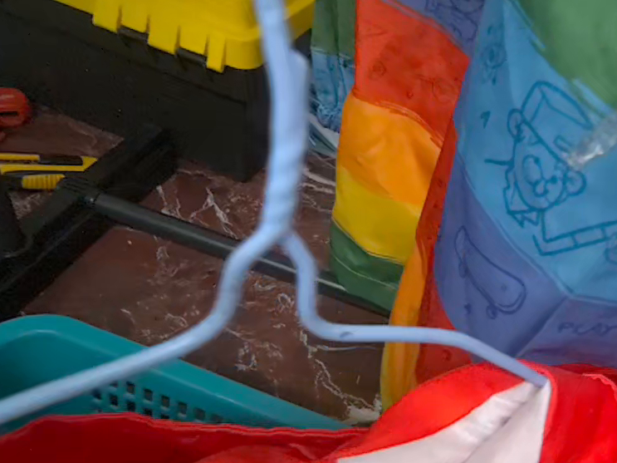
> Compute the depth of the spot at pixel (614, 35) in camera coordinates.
The depth is 13.8 centimetres.
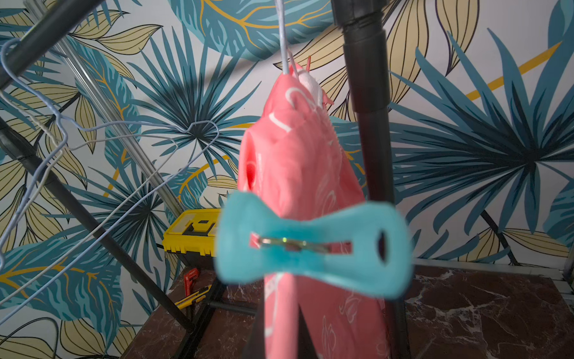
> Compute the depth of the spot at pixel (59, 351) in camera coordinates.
The depth is 60.0 centimetres.
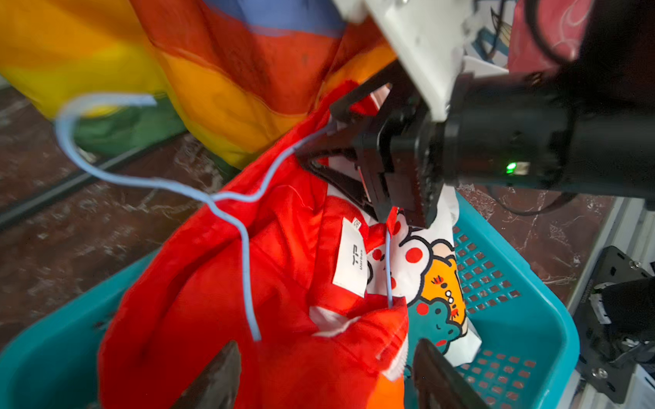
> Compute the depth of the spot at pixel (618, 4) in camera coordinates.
The depth is 8.3 centimetres.
